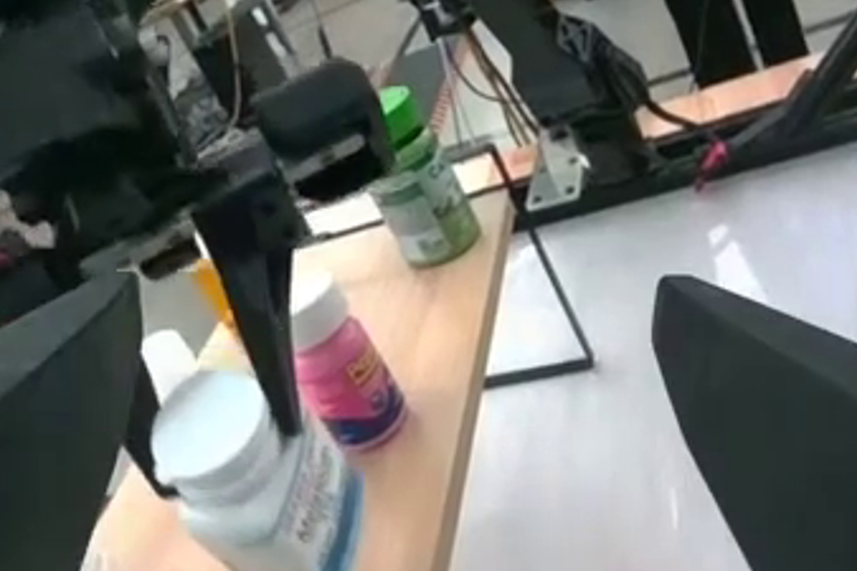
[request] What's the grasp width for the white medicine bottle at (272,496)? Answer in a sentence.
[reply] For the white medicine bottle at (272,496), the width is 5.2 cm.
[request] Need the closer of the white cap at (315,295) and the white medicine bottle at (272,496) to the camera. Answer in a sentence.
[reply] In this photo, of the white cap at (315,295) and the white medicine bottle at (272,496), the one closer to the camera is the white medicine bottle.
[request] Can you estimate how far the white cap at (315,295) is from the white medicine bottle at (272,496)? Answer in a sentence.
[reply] distance from the white medicine bottle at (272,496) to the white cap at (315,295) is roughly 9.9 cm
